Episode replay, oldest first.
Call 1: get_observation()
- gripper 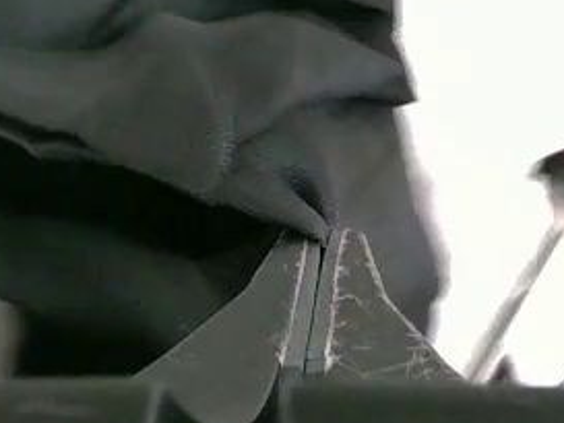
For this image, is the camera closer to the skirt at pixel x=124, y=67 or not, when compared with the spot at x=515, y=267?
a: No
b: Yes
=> b
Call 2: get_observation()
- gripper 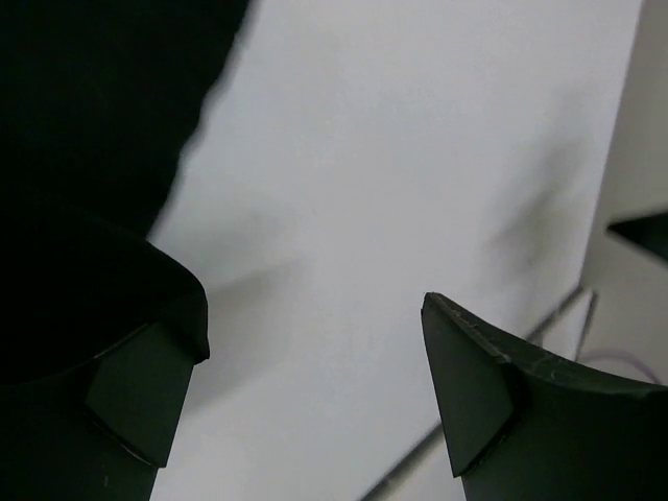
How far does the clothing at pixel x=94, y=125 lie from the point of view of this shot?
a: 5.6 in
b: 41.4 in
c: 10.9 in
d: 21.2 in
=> a
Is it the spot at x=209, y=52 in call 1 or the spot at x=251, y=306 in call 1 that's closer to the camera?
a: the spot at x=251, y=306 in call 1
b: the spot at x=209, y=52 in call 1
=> a
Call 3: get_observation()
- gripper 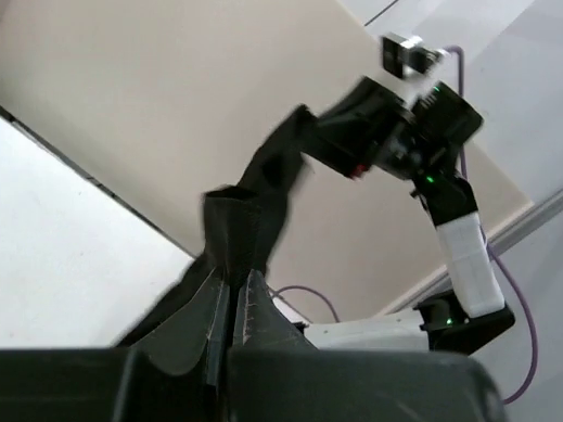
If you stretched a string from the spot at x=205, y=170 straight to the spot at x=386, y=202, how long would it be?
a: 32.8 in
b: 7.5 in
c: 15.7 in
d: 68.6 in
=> c
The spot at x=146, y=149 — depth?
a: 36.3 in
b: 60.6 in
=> a
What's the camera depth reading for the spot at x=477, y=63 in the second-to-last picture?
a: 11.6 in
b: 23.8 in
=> a
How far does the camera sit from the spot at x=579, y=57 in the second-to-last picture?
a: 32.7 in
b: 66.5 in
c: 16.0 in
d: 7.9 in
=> c
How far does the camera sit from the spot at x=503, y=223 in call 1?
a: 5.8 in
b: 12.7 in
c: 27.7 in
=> c
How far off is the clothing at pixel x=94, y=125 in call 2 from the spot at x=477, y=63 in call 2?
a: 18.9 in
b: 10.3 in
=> b
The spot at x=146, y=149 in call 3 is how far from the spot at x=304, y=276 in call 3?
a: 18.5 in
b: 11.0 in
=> a
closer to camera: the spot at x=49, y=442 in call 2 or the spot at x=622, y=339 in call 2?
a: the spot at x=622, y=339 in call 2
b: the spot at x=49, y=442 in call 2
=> b
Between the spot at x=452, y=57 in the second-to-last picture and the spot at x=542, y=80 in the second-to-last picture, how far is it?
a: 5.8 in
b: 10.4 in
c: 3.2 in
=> a
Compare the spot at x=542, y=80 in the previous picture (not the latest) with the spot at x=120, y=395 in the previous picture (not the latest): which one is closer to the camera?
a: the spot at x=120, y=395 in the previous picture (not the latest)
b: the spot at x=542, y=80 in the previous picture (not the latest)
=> a
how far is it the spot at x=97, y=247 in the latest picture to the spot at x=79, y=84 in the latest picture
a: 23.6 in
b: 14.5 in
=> b
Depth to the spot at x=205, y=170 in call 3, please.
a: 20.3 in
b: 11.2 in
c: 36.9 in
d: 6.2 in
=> c
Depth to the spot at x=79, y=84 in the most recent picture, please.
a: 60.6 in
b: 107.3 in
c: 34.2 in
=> c
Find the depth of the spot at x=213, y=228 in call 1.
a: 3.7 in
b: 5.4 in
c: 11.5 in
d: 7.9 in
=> c
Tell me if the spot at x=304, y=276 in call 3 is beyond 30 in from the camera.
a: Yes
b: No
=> a
